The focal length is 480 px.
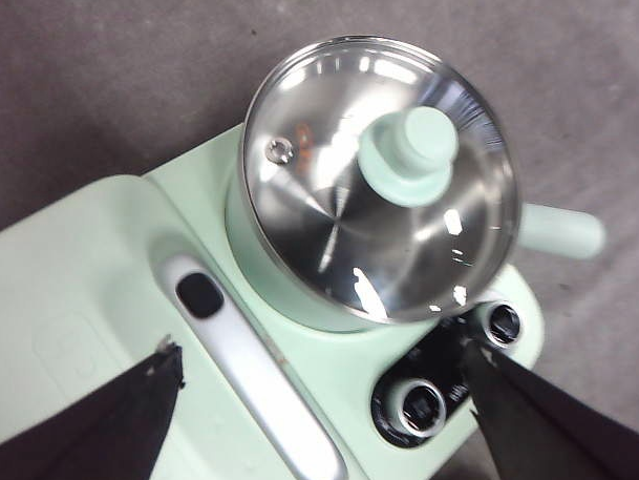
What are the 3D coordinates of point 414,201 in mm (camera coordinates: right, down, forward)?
(46, -19, 227)

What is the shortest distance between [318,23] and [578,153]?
29.1 centimetres

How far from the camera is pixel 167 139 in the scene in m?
0.374

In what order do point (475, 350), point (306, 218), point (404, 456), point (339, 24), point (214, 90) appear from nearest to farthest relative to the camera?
point (475, 350), point (306, 218), point (404, 456), point (214, 90), point (339, 24)

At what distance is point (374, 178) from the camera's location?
0.224 m

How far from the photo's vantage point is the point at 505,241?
0.849ft

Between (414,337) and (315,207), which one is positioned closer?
(315,207)

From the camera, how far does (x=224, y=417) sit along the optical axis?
0.811 ft

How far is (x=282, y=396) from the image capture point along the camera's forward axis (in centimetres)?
22.3

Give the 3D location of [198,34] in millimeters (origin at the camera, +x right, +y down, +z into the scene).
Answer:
(-102, -174, 406)

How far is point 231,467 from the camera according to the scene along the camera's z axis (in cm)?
24.2

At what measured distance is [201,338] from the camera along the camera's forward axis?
0.222 meters

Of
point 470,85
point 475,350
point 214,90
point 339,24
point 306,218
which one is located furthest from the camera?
point 339,24

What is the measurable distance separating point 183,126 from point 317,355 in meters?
0.210

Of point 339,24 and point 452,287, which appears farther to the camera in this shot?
point 339,24

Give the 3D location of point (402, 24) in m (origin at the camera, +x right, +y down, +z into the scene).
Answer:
(0.082, -0.212, 0.471)

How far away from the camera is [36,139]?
1.139 ft

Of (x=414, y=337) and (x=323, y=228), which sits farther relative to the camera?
(x=414, y=337)

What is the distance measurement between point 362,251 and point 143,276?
0.386 ft

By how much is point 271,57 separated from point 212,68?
5.4 centimetres

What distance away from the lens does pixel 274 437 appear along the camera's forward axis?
0.220 meters

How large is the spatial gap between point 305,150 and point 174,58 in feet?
0.710
